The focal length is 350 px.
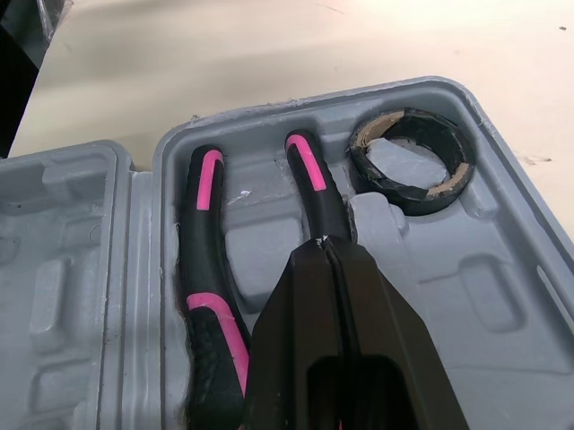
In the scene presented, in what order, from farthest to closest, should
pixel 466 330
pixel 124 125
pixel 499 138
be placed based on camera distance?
pixel 124 125, pixel 499 138, pixel 466 330

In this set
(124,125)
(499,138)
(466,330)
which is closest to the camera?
(466,330)

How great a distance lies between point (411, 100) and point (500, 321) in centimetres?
8.6

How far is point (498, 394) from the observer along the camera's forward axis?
93 mm

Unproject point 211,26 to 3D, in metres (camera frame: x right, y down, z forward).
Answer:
(-0.046, -0.107, 0.199)

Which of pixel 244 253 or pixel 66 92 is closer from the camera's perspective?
pixel 244 253

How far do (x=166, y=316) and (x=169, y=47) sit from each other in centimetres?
15.4

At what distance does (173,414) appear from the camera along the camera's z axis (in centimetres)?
9.4

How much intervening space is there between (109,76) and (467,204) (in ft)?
0.604

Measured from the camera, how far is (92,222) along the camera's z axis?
129 mm

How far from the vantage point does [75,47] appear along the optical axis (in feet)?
0.663

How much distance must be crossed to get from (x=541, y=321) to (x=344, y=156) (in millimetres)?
83

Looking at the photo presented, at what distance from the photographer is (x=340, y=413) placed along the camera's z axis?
61mm

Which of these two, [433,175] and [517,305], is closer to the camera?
[517,305]

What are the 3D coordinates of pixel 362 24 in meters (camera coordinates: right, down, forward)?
(0.038, -0.102, 0.190)

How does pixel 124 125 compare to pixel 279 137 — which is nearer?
pixel 279 137

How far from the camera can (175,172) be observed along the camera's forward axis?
0.434 feet

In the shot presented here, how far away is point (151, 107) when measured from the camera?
171 millimetres

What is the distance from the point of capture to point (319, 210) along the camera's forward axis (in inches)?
4.61

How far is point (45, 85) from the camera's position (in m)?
0.187

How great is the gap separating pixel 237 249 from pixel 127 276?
1.41 inches

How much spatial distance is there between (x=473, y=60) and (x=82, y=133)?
19.1 cm

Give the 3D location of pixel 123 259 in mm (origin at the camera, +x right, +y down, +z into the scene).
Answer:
(-55, 15, 114)
